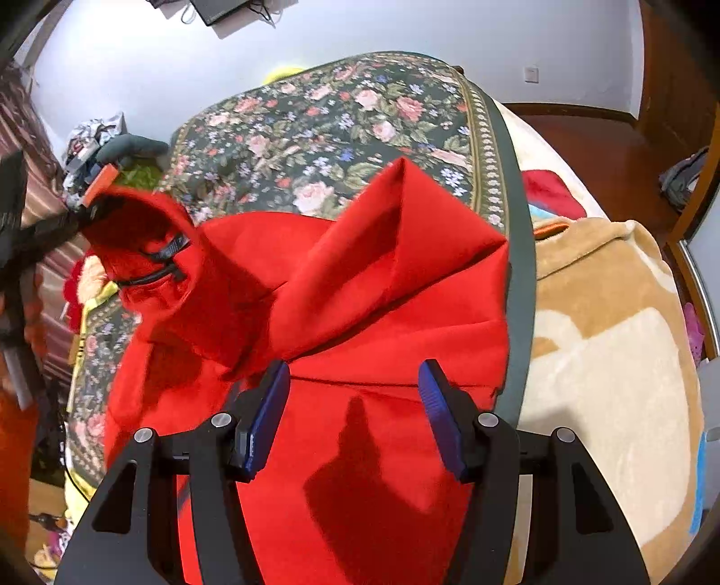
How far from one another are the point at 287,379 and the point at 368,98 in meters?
0.431

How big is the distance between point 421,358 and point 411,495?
80 millimetres

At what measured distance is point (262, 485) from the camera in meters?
0.136

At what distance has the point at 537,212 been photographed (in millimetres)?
223

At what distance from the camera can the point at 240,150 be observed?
465 mm

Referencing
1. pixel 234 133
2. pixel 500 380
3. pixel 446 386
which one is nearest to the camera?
pixel 446 386

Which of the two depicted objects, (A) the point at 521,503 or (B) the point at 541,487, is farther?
(A) the point at 521,503

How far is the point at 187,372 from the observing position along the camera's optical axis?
0.235 m

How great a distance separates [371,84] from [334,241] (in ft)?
1.249

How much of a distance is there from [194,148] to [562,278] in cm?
67.2

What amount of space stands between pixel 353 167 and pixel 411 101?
0.218m

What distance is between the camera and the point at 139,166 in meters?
1.171

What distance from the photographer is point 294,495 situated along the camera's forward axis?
0.127 metres

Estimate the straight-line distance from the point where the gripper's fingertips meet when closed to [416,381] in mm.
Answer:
45

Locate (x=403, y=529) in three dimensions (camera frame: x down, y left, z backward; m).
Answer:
(0.117, -0.026, -0.102)

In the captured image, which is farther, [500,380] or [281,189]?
[281,189]

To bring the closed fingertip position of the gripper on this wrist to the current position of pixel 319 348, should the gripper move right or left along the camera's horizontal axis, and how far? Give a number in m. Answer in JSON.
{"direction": "left", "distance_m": 0.023}

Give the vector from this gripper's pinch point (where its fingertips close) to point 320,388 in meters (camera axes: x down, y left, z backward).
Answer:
(0.023, 0.022, -0.047)

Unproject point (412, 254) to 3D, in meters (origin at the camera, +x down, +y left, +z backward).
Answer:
(-0.027, -0.038, -0.169)

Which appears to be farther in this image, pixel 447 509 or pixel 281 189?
pixel 281 189

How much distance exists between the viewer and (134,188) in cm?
114.8

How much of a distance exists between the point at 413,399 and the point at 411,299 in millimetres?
68

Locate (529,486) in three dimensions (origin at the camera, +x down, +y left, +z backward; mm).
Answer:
(110, -104, -109)

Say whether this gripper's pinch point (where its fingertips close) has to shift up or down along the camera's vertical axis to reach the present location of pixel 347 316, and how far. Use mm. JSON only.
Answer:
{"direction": "up", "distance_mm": 25}

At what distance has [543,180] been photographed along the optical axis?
10.11 inches

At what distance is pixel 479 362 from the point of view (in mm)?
141

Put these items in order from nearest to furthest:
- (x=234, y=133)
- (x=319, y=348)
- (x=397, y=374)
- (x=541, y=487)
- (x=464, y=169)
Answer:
1. (x=541, y=487)
2. (x=397, y=374)
3. (x=319, y=348)
4. (x=464, y=169)
5. (x=234, y=133)
